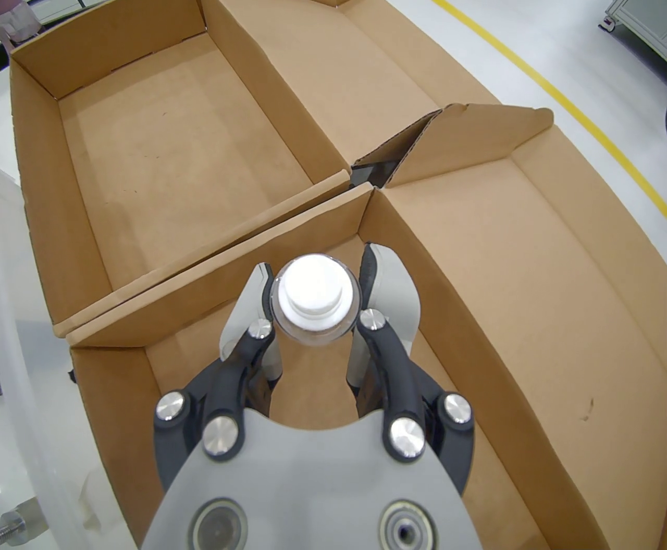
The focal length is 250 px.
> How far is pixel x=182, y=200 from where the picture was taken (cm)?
roughly 23.3 centimetres
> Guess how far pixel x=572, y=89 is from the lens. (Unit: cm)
roughly 119.2 centimetres
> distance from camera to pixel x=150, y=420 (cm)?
roughly 16.2 centimetres
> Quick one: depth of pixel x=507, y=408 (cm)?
roughly 14.7 centimetres
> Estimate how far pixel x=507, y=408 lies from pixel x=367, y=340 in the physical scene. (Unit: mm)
roughly 135 millimetres
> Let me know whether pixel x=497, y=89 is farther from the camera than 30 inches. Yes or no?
yes
